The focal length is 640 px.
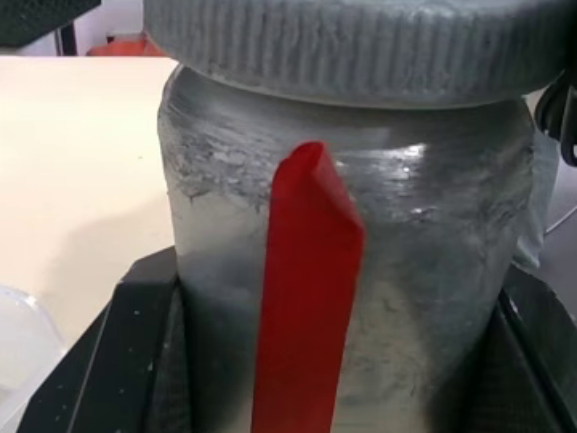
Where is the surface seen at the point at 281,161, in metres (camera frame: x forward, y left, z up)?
(0.062, 0.001, 0.005)

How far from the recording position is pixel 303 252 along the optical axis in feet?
0.20

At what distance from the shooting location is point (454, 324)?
0.07m

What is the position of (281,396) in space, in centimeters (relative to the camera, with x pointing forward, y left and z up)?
(6.9, 0.1, -2.0)

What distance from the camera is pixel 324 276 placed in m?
0.06

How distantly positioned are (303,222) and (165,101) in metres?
0.02

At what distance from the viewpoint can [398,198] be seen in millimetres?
62

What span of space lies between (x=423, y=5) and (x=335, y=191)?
0.02 metres

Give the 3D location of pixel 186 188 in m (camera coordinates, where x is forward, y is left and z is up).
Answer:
(0.069, 0.011, 0.003)

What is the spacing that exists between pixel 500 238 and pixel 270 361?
28 mm

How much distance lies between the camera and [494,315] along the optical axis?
7.6cm

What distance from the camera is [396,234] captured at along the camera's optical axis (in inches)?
2.47

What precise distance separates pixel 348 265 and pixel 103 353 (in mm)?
28

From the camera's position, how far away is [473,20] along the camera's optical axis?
55mm

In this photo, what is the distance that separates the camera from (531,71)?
0.197ft

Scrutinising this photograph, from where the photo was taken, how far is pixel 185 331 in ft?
0.26

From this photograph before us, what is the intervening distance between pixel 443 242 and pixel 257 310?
0.83 inches
